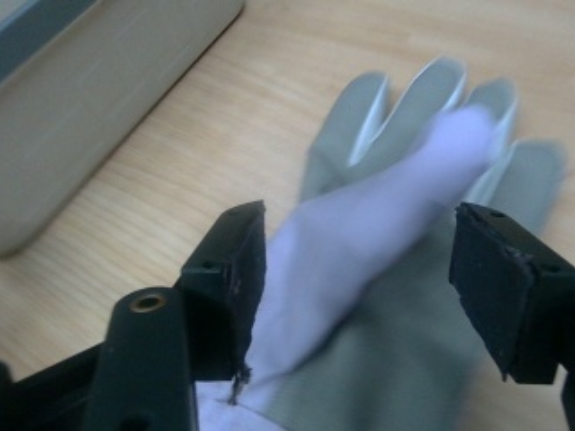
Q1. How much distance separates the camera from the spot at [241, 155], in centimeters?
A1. It's about 22.7 cm away.

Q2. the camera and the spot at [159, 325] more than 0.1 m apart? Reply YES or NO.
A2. NO

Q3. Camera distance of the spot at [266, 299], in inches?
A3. It's roughly 6.1 in from the lens.

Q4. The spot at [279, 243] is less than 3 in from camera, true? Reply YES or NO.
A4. NO

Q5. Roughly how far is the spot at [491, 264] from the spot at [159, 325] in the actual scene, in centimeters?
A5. It's about 6.6 cm.

